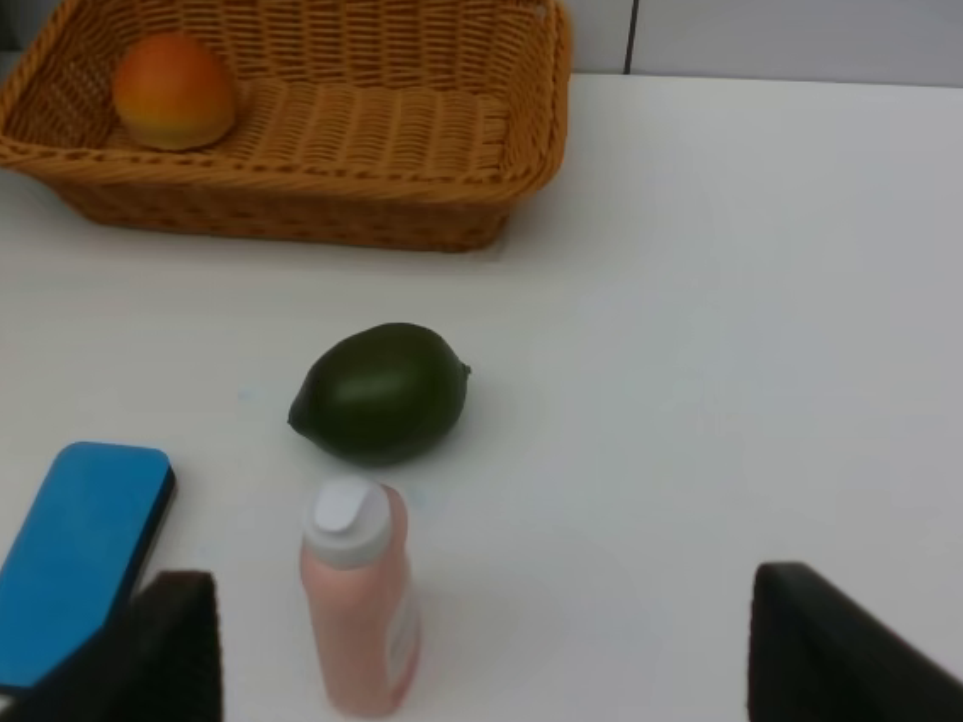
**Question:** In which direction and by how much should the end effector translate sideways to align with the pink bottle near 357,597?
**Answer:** From here, 3.3 cm to the left.

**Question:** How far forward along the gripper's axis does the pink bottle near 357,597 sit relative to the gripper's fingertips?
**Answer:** Looks like 16.1 cm.

